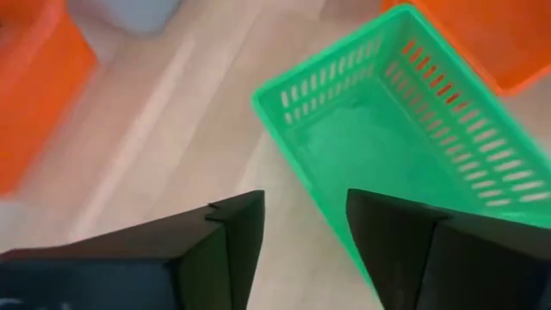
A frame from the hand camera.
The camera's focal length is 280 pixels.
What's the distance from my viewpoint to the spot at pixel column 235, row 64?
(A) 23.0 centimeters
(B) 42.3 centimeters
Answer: (A)
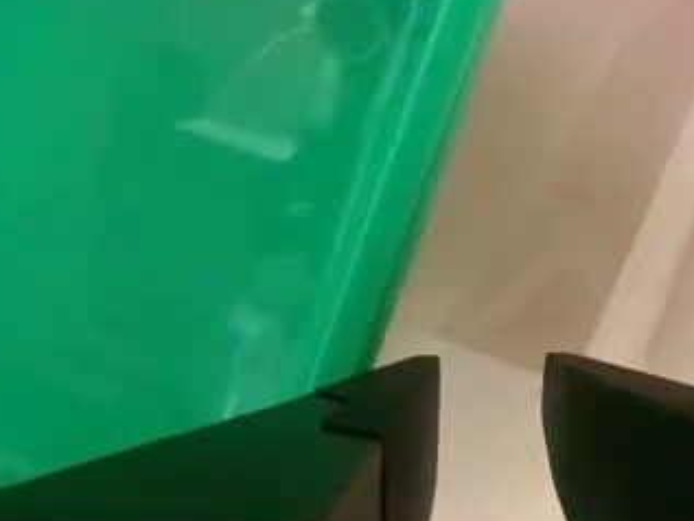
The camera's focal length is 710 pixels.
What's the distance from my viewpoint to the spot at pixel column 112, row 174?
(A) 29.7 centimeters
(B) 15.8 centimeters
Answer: (B)
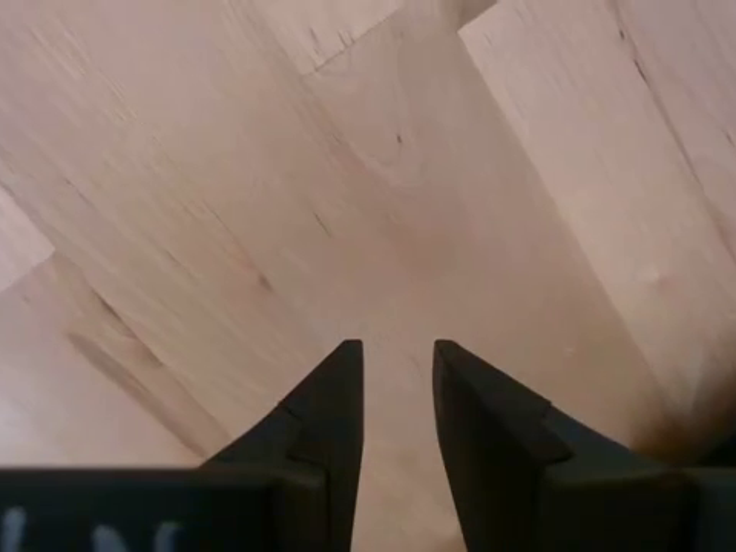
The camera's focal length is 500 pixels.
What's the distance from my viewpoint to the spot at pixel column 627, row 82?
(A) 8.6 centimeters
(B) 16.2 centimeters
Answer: (B)
